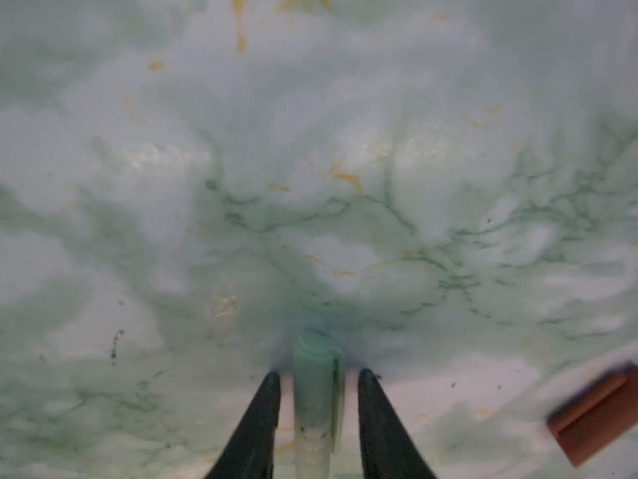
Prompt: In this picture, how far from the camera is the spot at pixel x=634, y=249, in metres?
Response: 0.084 m from the camera.

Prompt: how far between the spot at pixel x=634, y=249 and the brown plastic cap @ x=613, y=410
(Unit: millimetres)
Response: roughly 58 mm

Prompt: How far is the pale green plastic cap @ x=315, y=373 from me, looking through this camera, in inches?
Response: Estimated at 3.4 in.

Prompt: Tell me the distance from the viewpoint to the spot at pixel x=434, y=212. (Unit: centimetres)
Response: Approximately 7.7 cm.

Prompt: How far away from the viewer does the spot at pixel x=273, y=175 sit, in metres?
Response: Around 0.072 m.

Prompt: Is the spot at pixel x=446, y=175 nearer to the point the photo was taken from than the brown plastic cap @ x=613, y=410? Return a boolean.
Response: True

